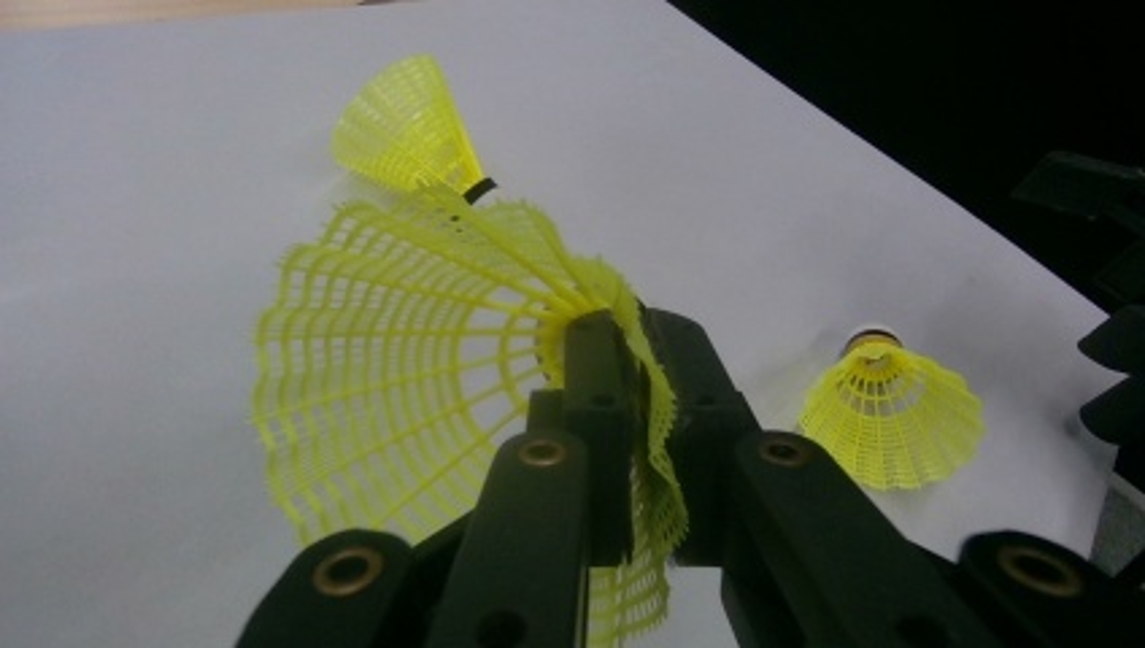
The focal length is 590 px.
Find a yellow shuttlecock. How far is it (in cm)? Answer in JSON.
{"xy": [398, 141], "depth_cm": 24.9}
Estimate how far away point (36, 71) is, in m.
0.264
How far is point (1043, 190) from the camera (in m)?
0.264
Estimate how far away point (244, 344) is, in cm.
21.2
